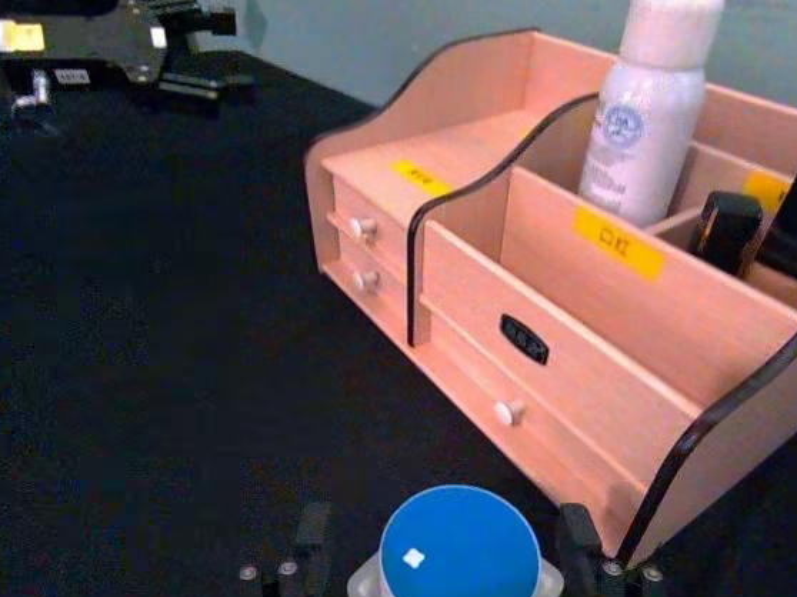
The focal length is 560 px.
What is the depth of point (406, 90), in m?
0.362
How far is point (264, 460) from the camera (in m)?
0.283
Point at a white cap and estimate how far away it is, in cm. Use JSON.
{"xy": [669, 34], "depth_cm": 21.9}
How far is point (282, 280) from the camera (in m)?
0.400
